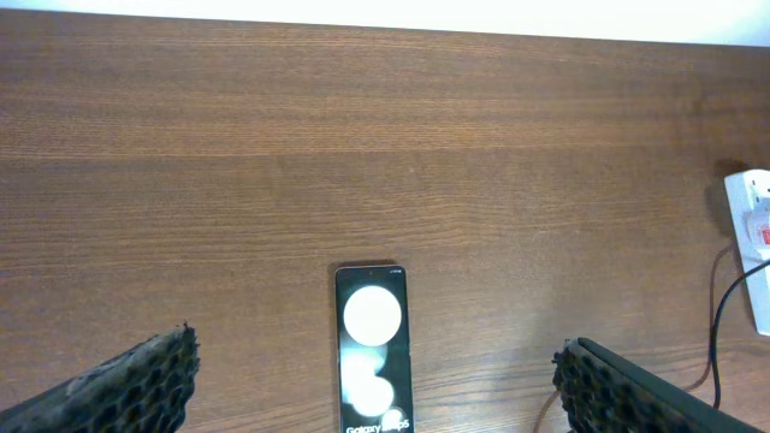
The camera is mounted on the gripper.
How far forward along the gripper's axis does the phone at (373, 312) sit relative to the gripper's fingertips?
9.1 in
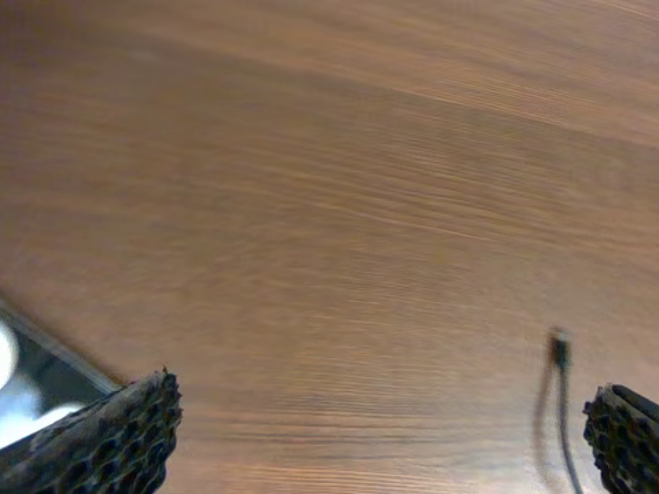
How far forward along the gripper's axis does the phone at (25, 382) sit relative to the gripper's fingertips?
5.3 in
